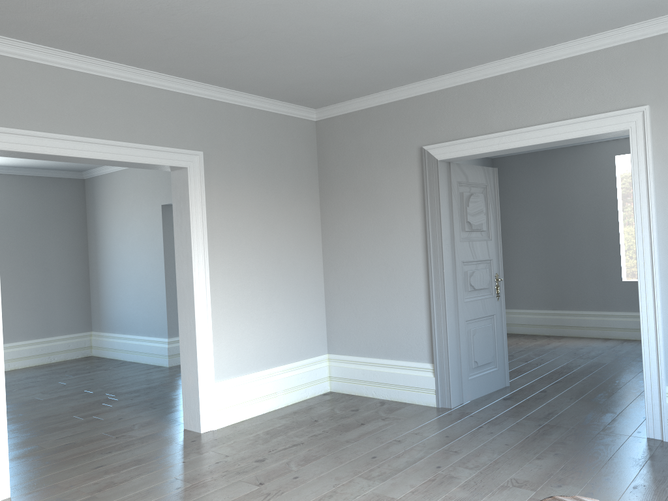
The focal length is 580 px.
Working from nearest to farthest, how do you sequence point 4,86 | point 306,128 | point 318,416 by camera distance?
1. point 4,86
2. point 318,416
3. point 306,128

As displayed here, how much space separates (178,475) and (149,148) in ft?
7.43

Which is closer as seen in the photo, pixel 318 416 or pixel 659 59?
pixel 659 59

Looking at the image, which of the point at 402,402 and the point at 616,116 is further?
the point at 402,402

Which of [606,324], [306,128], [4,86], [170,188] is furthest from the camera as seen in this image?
[606,324]

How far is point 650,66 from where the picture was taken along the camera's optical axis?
150 inches

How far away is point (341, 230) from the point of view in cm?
553

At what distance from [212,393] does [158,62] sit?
2.51 meters

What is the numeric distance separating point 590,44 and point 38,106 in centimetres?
371

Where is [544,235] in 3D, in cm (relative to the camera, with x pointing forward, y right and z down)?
(832, 302, -16)

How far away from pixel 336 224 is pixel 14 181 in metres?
5.05

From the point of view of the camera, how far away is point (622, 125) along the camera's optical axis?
3909 millimetres

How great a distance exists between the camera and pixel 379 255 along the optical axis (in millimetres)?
5256

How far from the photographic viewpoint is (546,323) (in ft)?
27.2

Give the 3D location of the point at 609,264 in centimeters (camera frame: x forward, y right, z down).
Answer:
(777, 370, 24)

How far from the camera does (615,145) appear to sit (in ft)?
25.2

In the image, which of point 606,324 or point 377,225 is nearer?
point 377,225

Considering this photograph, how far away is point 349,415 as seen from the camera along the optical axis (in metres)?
4.74

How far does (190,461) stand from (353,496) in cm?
127

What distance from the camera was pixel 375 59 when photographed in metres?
4.23

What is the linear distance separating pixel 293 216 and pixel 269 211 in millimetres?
302

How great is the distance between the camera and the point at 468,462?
11.8ft

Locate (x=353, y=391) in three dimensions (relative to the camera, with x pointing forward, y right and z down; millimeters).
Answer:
(5439, 181, 1357)
